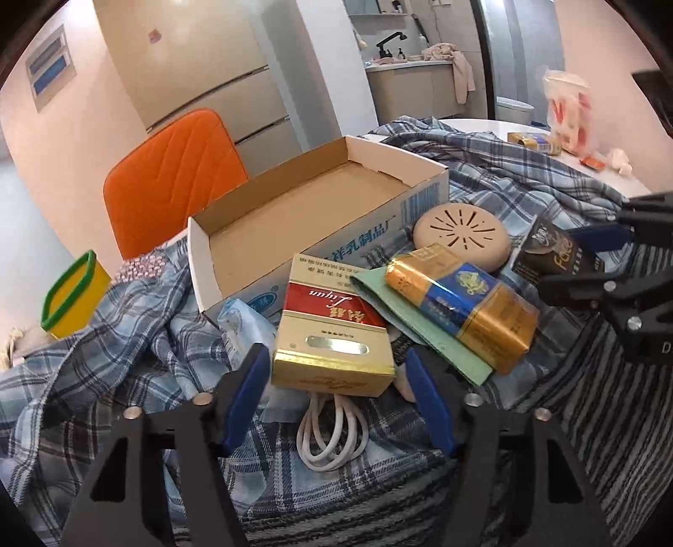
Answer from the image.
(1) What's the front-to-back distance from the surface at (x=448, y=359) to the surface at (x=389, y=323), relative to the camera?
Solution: by 1.2 inches
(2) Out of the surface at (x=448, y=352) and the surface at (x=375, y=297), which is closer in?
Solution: The surface at (x=448, y=352) is nearer the lens.
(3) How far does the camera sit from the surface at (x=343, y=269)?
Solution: Roughly 6.6 inches.
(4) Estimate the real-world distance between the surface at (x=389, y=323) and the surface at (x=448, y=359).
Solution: roughly 1.5 inches
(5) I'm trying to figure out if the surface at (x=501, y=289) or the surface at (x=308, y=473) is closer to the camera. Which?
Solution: The surface at (x=308, y=473), I think.
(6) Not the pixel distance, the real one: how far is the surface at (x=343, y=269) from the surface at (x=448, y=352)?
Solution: I'd say 3.4 inches.
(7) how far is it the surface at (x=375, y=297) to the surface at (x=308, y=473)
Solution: Roughly 4.0 inches.
